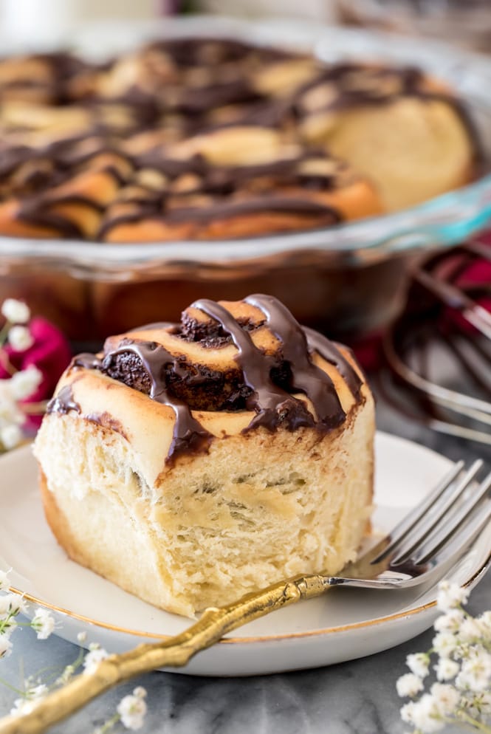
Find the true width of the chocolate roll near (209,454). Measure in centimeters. 8.3
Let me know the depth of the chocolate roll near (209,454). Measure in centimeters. 35.7
